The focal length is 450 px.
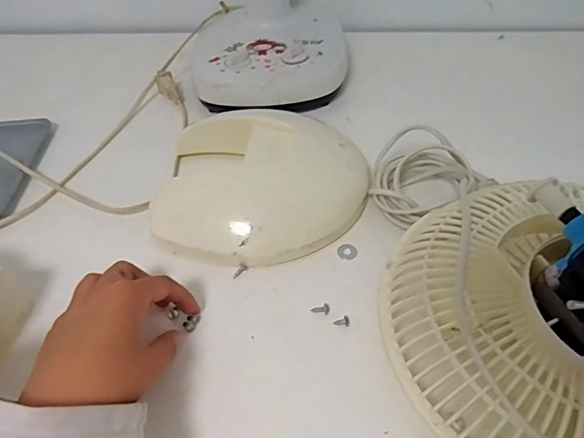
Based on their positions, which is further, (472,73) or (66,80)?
(66,80)

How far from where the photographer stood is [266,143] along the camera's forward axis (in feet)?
1.320

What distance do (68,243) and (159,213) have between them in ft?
0.309

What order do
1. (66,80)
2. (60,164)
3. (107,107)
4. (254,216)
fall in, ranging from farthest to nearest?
(66,80)
(107,107)
(60,164)
(254,216)

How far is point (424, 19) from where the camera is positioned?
643 millimetres

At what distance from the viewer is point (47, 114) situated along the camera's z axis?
55.1 cm

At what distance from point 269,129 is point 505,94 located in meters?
0.283

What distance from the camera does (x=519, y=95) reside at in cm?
51.8

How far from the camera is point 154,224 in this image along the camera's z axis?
0.382m

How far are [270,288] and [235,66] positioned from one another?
0.281 m

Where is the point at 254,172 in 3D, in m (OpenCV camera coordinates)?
(-0.032, -0.039, 0.383)

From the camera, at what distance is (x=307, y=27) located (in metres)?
0.572

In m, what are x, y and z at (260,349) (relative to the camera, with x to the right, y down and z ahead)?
(-0.023, 0.093, 0.325)

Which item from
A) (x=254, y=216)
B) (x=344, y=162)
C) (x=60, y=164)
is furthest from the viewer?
(x=60, y=164)

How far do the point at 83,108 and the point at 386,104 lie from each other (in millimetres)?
373

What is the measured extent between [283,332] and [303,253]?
6.9 cm

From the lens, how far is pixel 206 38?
1.891 ft

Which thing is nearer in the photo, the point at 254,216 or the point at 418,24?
the point at 254,216

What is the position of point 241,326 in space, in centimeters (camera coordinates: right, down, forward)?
(-3.8, 8.0, 33.6)

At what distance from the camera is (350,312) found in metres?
0.339

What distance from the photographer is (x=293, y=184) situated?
372 millimetres

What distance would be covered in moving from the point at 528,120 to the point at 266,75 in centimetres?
28.3

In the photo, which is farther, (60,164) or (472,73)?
(472,73)
